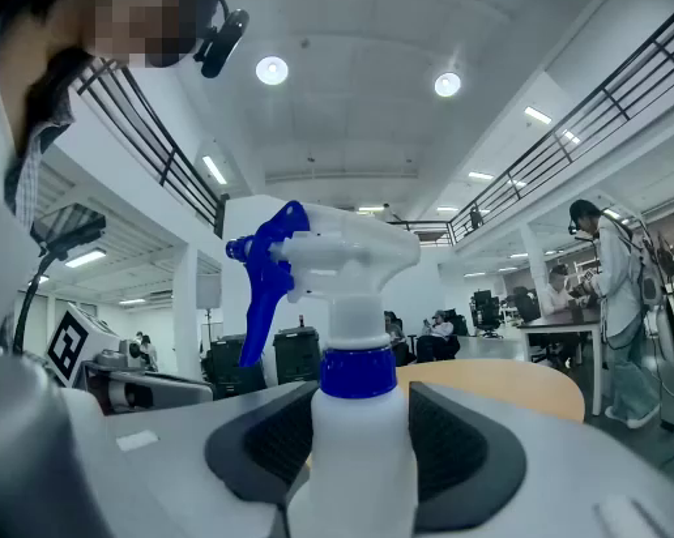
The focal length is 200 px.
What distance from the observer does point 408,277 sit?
9.572 feet

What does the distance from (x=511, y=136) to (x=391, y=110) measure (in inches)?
94.54

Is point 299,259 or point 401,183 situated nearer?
point 299,259

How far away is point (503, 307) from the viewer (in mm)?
3822

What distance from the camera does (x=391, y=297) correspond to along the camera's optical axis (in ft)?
9.162

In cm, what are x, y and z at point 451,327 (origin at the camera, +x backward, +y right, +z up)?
(-232.3, 155.1, -78.4)

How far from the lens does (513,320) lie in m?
3.388

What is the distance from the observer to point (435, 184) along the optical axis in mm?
4382

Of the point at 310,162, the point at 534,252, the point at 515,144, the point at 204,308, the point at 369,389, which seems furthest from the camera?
the point at 310,162

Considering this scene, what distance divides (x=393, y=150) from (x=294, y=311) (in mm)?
4025

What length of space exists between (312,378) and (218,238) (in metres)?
2.394

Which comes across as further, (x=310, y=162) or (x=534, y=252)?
(x=310, y=162)

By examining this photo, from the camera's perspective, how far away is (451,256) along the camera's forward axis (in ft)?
13.344

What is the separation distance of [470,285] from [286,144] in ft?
17.876

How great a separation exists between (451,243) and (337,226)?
16.649 feet

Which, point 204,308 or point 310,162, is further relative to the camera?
point 310,162

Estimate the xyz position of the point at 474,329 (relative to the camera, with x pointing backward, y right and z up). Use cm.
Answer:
(-384.3, 326.8, -142.1)

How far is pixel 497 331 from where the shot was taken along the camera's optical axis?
3.506m

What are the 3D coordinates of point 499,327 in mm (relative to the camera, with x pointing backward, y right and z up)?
(-3518, 3770, -1310)

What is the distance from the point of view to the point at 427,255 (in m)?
3.089

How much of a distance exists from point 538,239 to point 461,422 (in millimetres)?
4321

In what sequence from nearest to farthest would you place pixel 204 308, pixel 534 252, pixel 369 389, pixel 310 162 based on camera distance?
pixel 369 389 → pixel 204 308 → pixel 534 252 → pixel 310 162

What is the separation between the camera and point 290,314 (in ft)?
8.532
